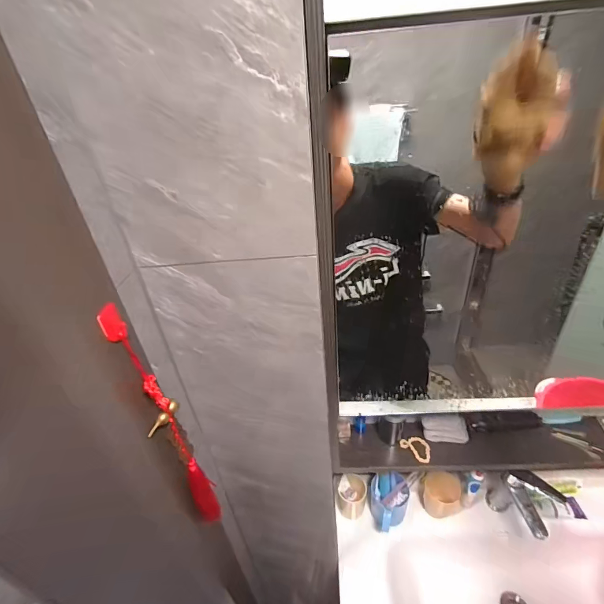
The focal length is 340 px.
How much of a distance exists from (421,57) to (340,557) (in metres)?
1.620

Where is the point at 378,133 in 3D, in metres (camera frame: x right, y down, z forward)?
(0.317, -0.698, 1.420)

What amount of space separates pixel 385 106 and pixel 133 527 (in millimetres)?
1754

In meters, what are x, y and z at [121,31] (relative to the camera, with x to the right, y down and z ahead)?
(-0.132, -0.197, 0.249)

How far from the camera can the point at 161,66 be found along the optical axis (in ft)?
0.852

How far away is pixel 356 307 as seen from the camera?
987 mm

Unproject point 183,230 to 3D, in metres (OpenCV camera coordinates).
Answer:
(-0.116, -0.070, 0.337)

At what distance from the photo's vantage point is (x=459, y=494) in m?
0.792

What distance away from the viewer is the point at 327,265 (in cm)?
43.0

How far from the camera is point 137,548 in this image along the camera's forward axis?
1.094 metres

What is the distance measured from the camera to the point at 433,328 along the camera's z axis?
2127mm

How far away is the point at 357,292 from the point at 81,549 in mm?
1075

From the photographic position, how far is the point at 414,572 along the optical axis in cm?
78.3

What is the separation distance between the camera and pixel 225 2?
24.0 cm

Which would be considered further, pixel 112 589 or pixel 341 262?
pixel 112 589

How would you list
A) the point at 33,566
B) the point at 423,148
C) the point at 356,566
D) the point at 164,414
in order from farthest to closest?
the point at 423,148, the point at 33,566, the point at 356,566, the point at 164,414

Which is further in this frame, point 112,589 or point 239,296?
point 112,589

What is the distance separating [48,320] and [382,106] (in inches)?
53.11

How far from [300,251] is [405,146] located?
4.523ft

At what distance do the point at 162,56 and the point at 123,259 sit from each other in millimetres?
174

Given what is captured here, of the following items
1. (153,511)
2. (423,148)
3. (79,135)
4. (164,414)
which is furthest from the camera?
(423,148)

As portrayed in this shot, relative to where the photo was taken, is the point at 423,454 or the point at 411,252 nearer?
the point at 423,454

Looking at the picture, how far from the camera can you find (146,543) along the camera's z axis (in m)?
1.110
